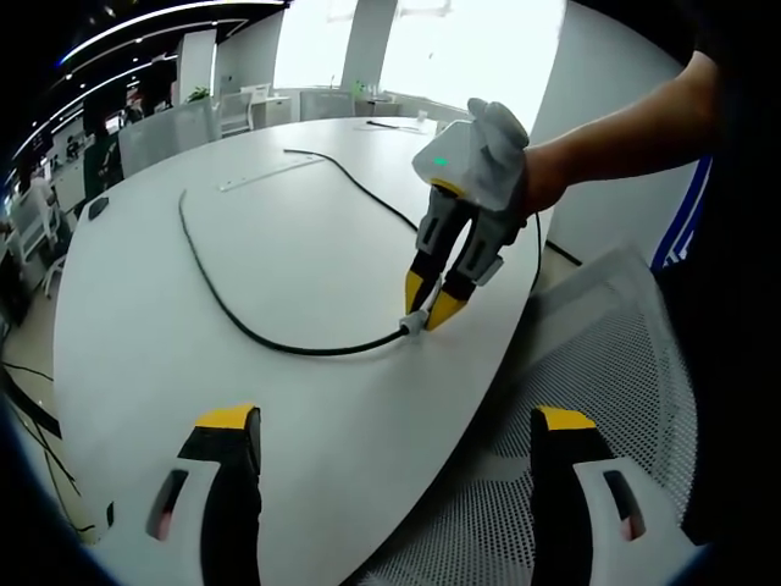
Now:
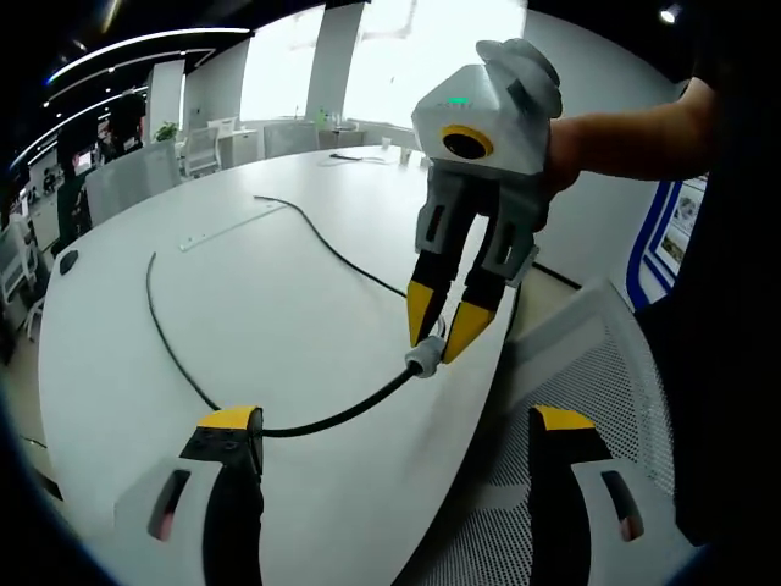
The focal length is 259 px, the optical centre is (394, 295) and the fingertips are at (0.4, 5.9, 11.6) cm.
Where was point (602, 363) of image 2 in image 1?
[624, 324]
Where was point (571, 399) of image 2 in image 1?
[593, 360]
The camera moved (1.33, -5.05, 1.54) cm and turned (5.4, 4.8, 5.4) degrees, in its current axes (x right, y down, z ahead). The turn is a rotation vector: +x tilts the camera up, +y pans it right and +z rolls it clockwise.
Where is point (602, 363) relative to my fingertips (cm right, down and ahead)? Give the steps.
Match in image 1: (624, 324)
Lens distortion: too large to triangulate
Estimated depth: about 20.4 cm
Right of the camera: about 22.2 cm
Down from the camera: about 7.2 cm
From the fingertips = (right, down, depth) - fingertips = (22.2, 7.2, 20.4) - (0.4, 5.9, 11.6) = (21.8, 1.3, 8.8) cm
Between the fingers? no
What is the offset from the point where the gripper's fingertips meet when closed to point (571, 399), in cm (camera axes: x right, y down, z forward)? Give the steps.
Match in image 1: (593, 360)
Lens distortion: too large to triangulate
Estimated depth: about 21.5 cm
Right of the camera: about 19.1 cm
Down from the camera: about 11.2 cm
From the fingertips = (right, down, depth) - fingertips = (19.1, 11.2, 21.5) - (0.4, 5.9, 11.6) = (18.7, 5.3, 9.9) cm
Between the fingers? no
